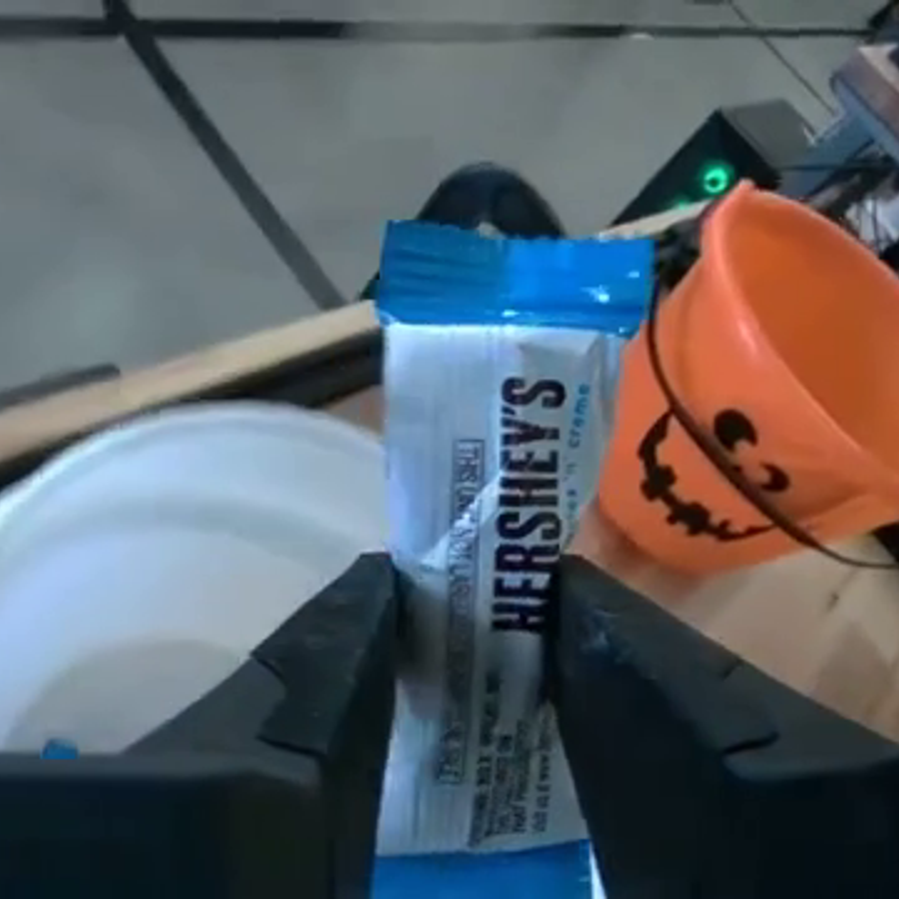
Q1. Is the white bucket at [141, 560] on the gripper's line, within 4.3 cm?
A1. No

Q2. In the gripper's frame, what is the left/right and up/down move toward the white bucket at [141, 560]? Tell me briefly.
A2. The gripper should go 8 cm left and 5 cm down.

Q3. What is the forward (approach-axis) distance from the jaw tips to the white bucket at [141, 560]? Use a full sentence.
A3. The white bucket at [141, 560] lies ahead of the gripper tips, along the gripper axis, by 10 cm.

